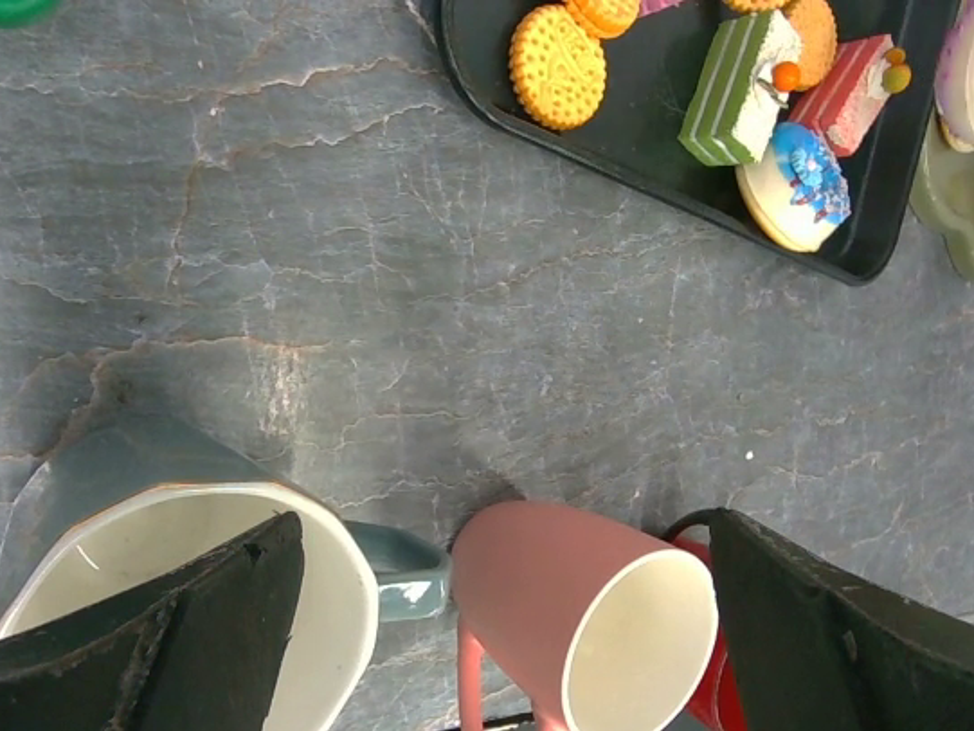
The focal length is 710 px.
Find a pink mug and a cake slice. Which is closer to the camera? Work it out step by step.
Pink mug: pixel (541, 575), depth ≈ 27.1 cm
Cake slice: pixel (731, 116), depth ≈ 33.3 cm
Compare the depths: 27.1 < 33.3
Answer: pink mug
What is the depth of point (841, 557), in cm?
54.6
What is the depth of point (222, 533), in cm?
24.5
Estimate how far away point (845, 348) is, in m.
0.486
